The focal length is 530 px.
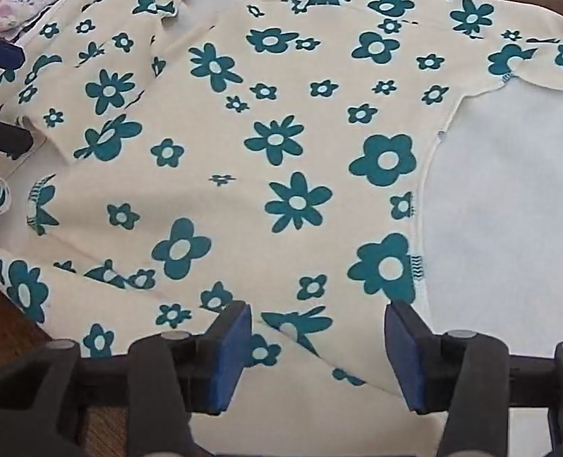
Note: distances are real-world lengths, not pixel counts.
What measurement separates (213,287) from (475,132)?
141mm

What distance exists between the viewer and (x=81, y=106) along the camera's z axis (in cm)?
28.2

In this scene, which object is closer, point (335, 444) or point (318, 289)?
point (335, 444)

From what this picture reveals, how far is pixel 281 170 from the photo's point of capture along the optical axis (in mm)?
235

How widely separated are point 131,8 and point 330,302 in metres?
0.265

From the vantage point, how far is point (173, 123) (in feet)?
0.848

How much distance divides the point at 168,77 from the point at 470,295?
0.198 meters

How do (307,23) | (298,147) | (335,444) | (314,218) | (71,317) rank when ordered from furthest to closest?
(307,23)
(298,147)
(314,218)
(71,317)
(335,444)

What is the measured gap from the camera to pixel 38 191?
24.8cm

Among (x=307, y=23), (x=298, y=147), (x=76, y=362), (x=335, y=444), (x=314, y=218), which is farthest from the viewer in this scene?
(x=307, y=23)

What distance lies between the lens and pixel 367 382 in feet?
0.558

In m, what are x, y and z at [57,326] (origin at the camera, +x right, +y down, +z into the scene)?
(-0.085, 0.038, 0.184)

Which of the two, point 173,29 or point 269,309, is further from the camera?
point 173,29

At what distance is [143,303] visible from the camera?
7.18 inches

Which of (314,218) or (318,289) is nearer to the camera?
(318,289)

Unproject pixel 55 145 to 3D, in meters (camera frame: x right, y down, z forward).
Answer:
(-0.125, -0.044, 0.269)

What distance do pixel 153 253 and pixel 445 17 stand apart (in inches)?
8.55

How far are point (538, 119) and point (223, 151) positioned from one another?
0.155 m

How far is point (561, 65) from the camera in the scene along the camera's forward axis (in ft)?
0.786

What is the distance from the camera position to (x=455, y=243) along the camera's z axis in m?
0.205

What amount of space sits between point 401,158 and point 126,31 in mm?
205

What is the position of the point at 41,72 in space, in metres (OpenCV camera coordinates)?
(-0.158, -0.098, 0.308)

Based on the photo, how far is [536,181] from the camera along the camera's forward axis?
21.5 centimetres
